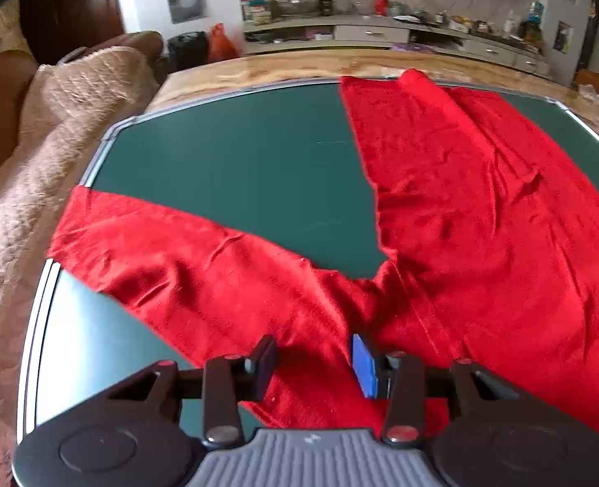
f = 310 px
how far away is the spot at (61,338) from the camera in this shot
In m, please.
About 0.182 metres.
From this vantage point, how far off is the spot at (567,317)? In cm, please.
About 16.4 centimetres.
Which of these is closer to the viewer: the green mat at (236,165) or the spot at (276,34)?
The green mat at (236,165).
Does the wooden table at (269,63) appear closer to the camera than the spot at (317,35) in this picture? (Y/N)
Y.
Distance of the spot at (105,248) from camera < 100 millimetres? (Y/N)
N.
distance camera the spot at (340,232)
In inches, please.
About 9.1 inches.
